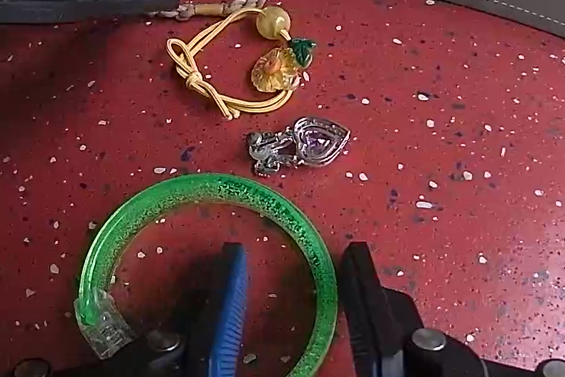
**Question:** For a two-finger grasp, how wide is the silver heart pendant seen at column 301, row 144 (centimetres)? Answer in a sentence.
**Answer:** It measures about 1.6 cm.

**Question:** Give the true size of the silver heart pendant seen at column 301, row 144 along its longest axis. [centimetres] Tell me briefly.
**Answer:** Roughly 3.4 cm.

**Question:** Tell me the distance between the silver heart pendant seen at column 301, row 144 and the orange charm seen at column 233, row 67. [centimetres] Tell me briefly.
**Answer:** Around 4.8 cm, point to point.

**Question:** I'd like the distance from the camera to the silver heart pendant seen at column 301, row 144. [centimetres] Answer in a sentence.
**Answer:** The silver heart pendant seen at column 301, row 144 sits about 14.7 cm away.

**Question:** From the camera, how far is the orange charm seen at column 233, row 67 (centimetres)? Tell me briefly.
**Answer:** Somewhere near 17.2 cm.

